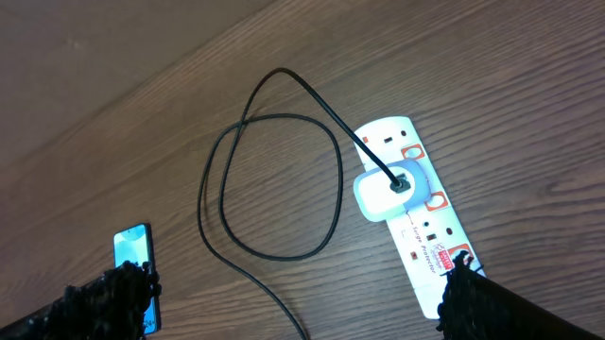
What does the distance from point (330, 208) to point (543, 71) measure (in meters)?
0.263

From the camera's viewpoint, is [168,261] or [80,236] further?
[80,236]

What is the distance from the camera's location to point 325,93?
40.0 cm

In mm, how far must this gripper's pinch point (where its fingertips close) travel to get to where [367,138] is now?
266

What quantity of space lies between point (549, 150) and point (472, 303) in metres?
0.293

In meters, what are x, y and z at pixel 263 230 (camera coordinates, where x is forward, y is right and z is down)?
(0.399, -0.047, 0.081)

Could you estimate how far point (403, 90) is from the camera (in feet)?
1.184

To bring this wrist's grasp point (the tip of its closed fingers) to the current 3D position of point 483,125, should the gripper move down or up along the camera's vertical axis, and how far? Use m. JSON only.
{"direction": "up", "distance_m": 0.081}

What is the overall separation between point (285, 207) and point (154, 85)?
33.6 cm

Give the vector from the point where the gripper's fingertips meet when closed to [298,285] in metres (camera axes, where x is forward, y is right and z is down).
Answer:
(0.272, -0.002, 0.106)

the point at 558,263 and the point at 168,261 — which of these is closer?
the point at 558,263

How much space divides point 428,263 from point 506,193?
0.105 metres

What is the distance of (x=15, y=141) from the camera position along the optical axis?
0.610 meters

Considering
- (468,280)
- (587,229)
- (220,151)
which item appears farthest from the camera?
(220,151)

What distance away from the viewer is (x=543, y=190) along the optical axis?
290mm

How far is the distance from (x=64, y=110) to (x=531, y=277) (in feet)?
2.431

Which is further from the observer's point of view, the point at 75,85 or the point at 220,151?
the point at 75,85

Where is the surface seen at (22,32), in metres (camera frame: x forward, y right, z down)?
(0.411, -0.374, -0.184)

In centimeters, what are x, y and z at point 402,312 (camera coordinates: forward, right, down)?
(31.9, 10.7, 15.0)

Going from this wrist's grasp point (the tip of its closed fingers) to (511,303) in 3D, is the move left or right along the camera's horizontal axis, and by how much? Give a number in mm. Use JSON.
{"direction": "right", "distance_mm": 48}

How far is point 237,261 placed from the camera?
1.330 feet

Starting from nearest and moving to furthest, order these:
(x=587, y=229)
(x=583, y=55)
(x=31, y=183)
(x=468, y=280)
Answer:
(x=468, y=280), (x=587, y=229), (x=583, y=55), (x=31, y=183)

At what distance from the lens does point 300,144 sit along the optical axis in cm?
40.1

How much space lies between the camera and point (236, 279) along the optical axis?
401 mm

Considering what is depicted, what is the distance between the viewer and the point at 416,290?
0.296 metres

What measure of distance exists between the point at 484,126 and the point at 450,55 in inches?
3.60

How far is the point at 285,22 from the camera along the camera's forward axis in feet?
1.465
